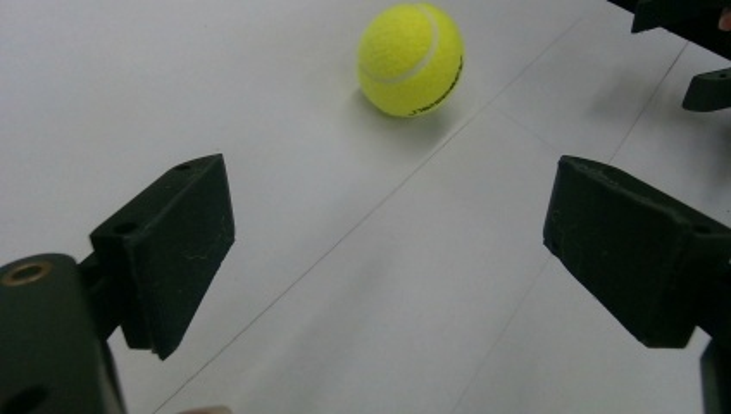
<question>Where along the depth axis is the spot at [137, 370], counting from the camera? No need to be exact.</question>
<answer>151 millimeters</answer>
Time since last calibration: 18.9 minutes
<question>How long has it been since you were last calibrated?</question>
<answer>It has been 18.9 minutes since my last calibration.</answer>
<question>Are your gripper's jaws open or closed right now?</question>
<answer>My gripper's jaws are open.</answer>
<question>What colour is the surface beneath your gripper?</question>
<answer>The surface is white or pale grey.</answer>
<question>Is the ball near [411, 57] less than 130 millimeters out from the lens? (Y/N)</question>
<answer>N</answer>
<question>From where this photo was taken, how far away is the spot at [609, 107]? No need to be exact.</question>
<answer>302 millimeters</answer>
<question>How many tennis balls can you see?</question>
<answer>Just one.</answer>
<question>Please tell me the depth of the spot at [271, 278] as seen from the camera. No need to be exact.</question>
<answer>181 millimeters</answer>
